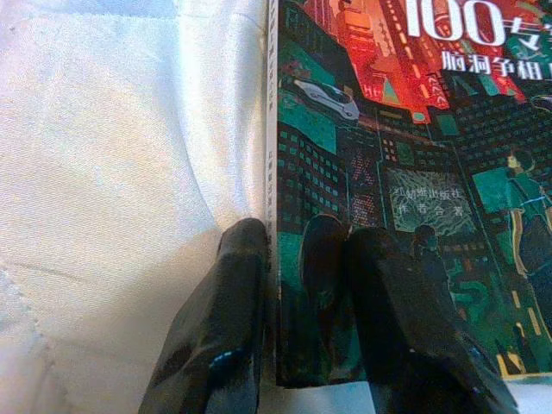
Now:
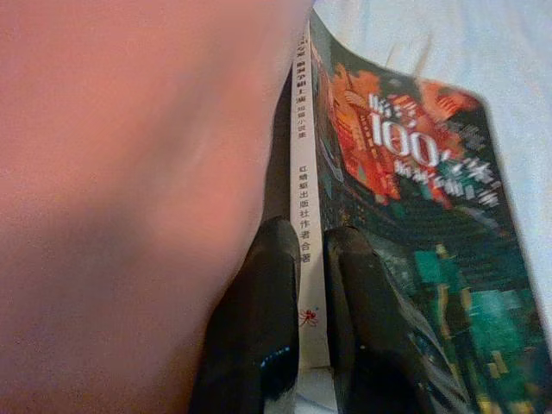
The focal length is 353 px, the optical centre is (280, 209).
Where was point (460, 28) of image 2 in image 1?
out of view
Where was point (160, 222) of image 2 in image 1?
out of view
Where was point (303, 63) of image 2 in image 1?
out of view
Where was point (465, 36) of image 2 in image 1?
out of view
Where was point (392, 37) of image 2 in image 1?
out of view
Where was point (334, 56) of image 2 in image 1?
out of view
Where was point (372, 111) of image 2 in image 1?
out of view
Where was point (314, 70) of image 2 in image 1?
out of view
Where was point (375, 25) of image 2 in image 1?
out of view
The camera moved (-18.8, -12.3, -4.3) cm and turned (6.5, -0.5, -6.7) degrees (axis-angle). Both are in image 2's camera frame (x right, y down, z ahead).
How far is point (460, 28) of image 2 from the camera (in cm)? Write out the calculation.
Match in image 1: out of view, so can't triangulate
Estimated depth ≈ 27.0 cm
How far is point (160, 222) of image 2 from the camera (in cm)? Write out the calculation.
Match in image 1: out of view, so can't triangulate
Estimated depth ≈ 6.9 cm
